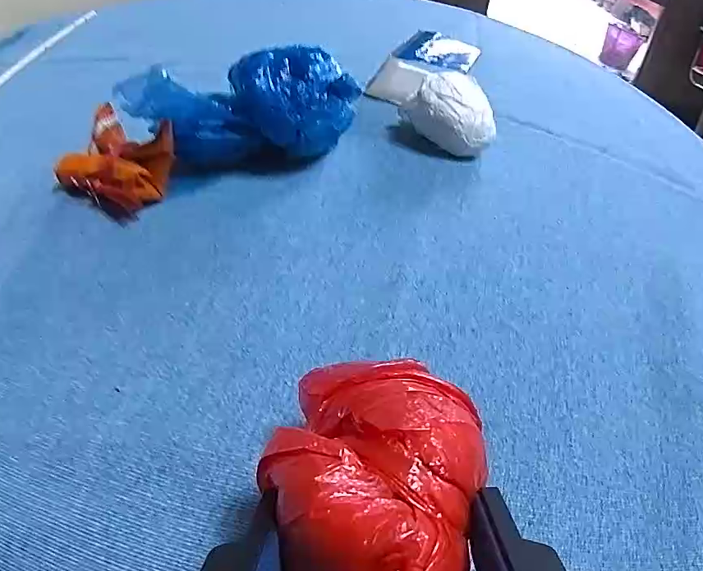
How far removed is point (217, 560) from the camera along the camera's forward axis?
0.267 ft

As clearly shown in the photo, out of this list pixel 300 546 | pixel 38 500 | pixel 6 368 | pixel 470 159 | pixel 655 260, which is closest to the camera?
pixel 300 546

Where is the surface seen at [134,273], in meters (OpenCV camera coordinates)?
(-0.094, -0.008, 0.206)

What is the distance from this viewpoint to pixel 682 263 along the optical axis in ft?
0.862

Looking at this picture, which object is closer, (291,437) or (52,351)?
(291,437)

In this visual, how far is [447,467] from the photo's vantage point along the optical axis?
104mm

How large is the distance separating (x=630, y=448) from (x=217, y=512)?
15.2cm

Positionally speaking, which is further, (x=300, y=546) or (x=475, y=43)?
(x=475, y=43)

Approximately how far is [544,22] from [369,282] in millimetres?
3092

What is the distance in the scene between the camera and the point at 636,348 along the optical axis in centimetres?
20.5

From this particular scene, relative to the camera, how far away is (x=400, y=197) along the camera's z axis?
0.868ft

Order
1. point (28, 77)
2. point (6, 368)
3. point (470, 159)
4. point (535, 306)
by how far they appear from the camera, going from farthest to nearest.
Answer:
point (28, 77)
point (470, 159)
point (535, 306)
point (6, 368)

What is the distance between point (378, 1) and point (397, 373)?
65.9 centimetres

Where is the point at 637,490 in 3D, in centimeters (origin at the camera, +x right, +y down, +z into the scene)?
(10.6, 7.2, 15.3)

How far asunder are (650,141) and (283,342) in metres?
0.408

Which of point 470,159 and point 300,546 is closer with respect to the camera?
point 300,546

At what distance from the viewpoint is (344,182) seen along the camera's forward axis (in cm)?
26.9

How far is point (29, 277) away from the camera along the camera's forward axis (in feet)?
0.659

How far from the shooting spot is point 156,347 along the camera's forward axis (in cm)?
17.9

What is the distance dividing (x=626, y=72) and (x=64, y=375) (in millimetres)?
3365

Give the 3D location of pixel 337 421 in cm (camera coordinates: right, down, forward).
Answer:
(-0.3, 3.1, 11.5)

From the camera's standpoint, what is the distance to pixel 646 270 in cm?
25.0

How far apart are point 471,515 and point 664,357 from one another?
0.160m
